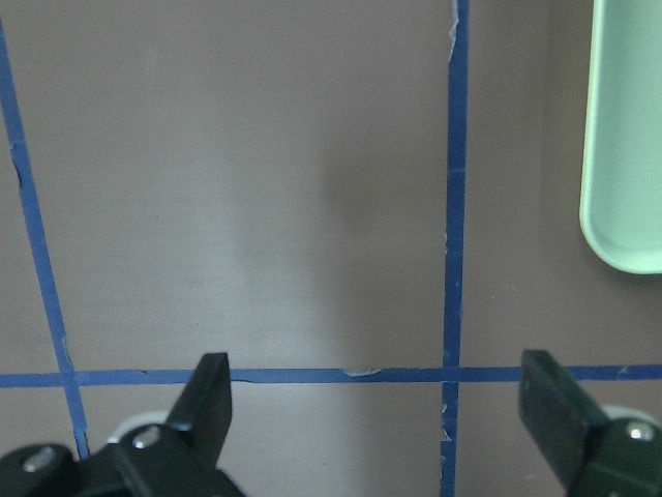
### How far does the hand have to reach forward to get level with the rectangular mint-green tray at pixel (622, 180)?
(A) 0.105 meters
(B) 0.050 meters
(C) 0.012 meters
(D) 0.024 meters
A

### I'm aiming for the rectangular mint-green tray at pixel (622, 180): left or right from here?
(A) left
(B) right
B

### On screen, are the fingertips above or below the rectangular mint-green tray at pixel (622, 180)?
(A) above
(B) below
B

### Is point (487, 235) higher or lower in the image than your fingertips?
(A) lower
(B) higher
B

